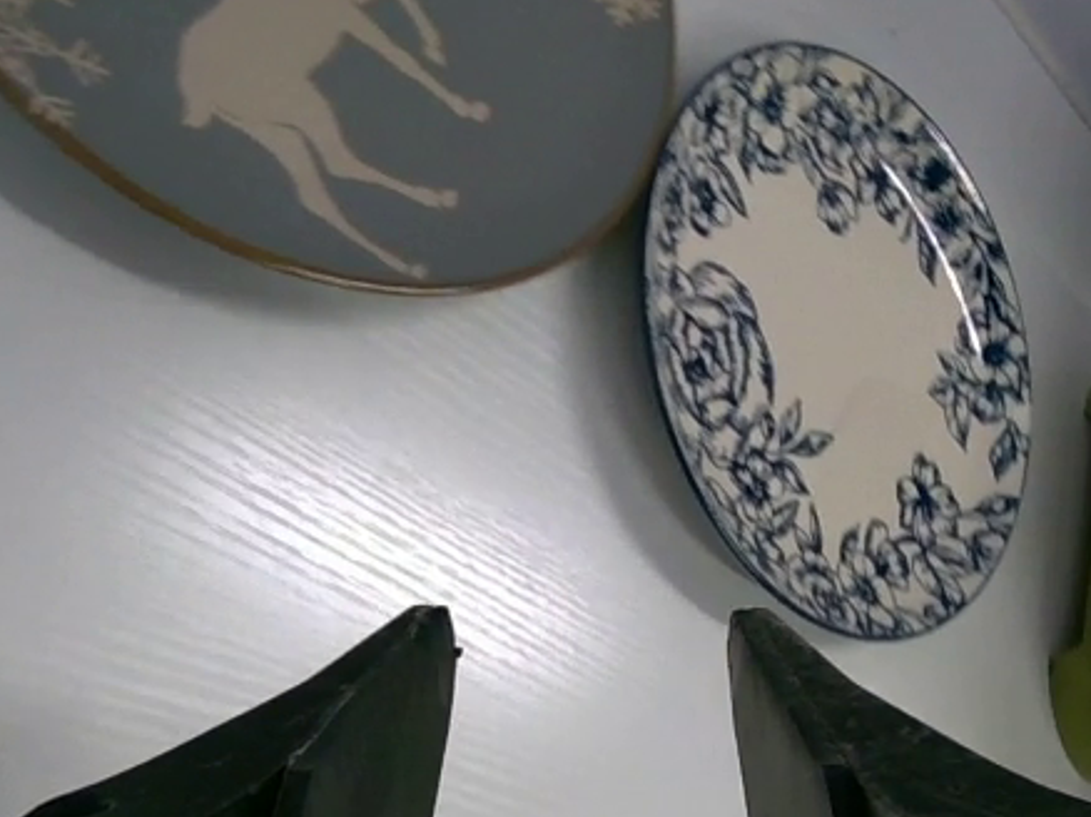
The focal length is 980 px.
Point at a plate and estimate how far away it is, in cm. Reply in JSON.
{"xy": [835, 330], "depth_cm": 36.0}
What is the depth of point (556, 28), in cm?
28.8
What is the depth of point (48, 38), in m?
0.201
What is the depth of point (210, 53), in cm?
22.5
